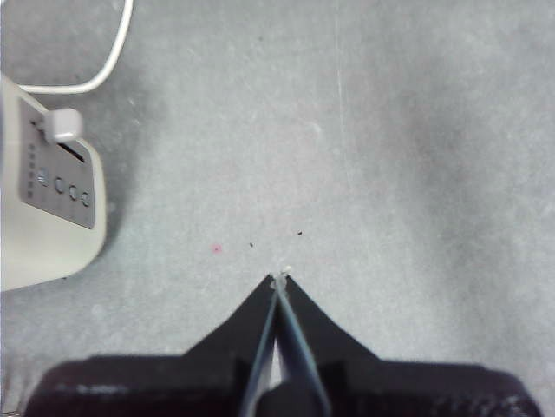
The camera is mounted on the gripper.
Input: Estimate depth: the lever knob at [61, 124]. Answer in centimetres. Round it. Digits only.
Output: 30
Input: Estimate depth: the surface at [394, 99]. Answer in centimetres. Round it. Digits only.
Output: 45
Input: Estimate depth: the surface at [421, 59]. Answer in centimetres. Round it. Digits only.
Output: 46
